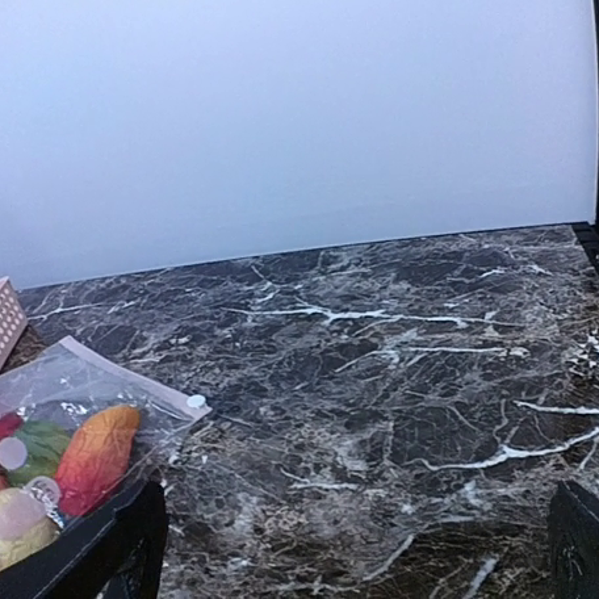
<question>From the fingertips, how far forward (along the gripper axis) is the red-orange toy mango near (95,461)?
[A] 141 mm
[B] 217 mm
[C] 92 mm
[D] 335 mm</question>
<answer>[A] 141 mm</answer>
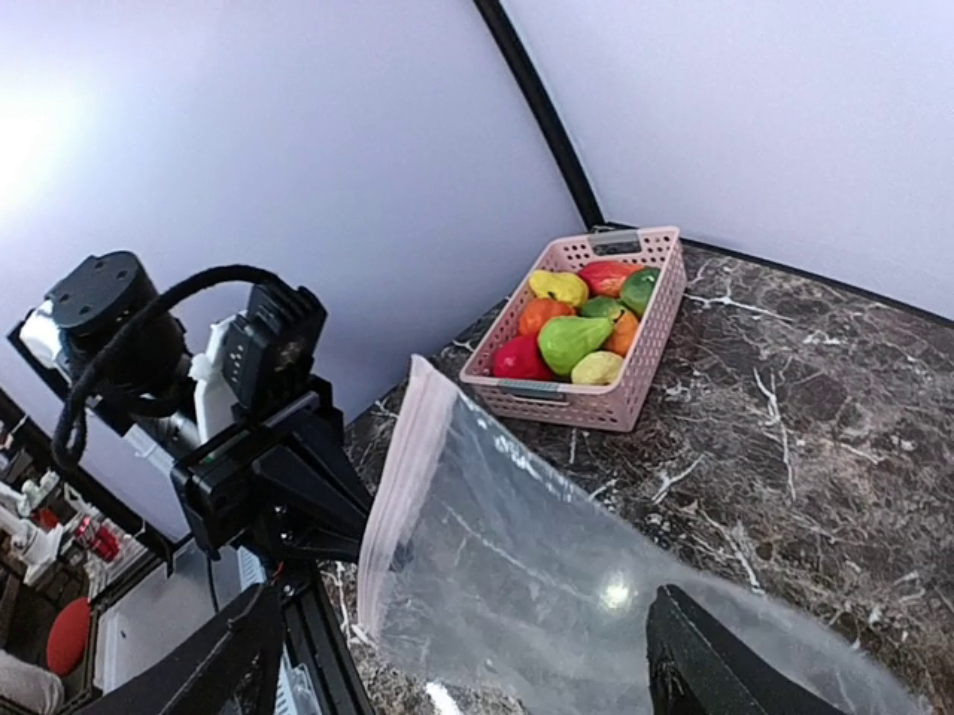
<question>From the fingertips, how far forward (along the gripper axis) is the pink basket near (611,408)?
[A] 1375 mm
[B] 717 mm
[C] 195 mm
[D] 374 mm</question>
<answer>[D] 374 mm</answer>
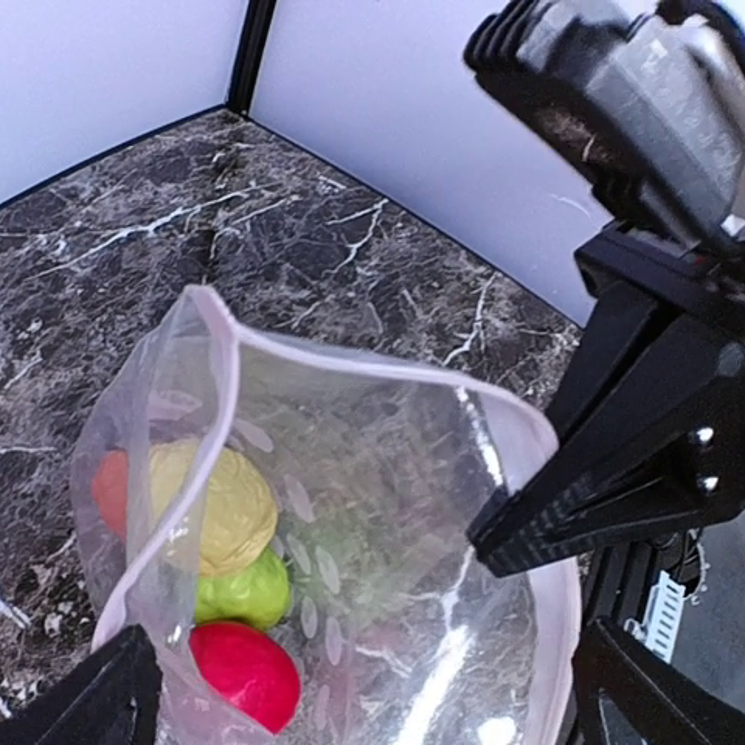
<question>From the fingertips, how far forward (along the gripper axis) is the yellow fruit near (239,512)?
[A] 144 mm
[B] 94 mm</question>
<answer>[A] 144 mm</answer>
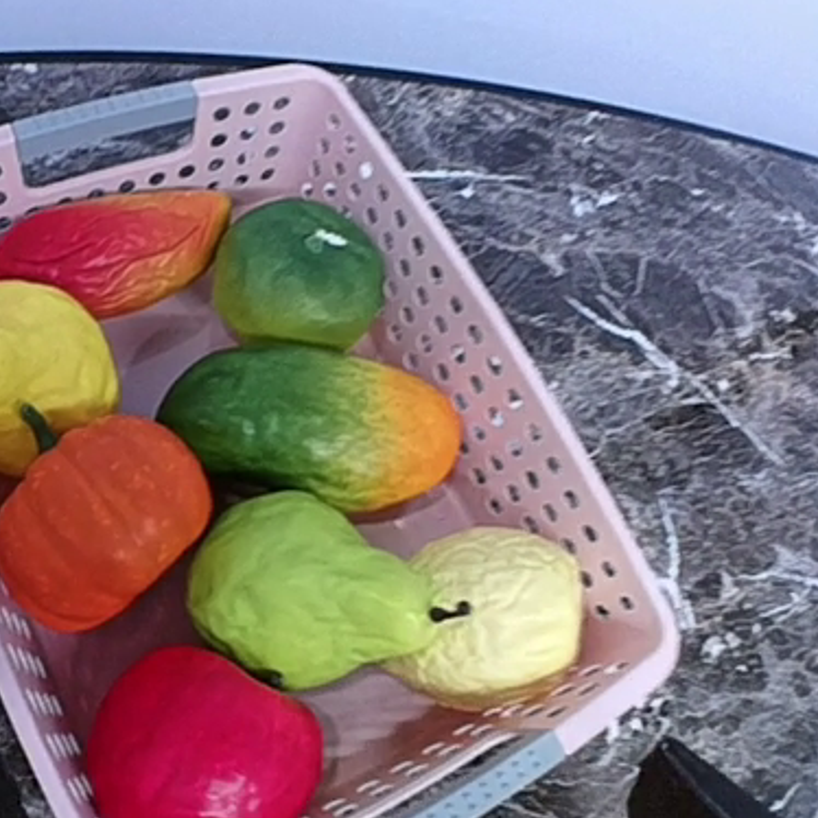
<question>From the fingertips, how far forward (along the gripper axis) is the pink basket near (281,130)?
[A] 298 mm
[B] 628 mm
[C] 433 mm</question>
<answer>[A] 298 mm</answer>
